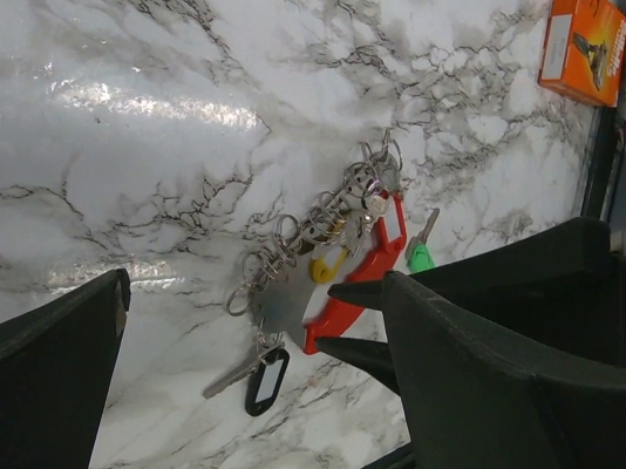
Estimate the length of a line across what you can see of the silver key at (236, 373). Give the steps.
Actual size: about 4.8 cm
Opposite edges: (208, 398), (274, 342)
Size in the image = sqrt((274 - 208)^2 + (398 - 342)^2) = 87 px
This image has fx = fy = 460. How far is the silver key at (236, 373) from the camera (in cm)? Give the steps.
Depth = focal length * actual size / size in the image = 460 * 4.8 / 87 = 25.4 cm
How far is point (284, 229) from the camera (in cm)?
26.7
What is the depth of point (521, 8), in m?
0.410
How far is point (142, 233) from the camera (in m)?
0.209
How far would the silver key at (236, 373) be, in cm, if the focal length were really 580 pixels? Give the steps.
Depth = focal length * actual size / size in the image = 580 * 4.8 / 87 = 32.0 cm
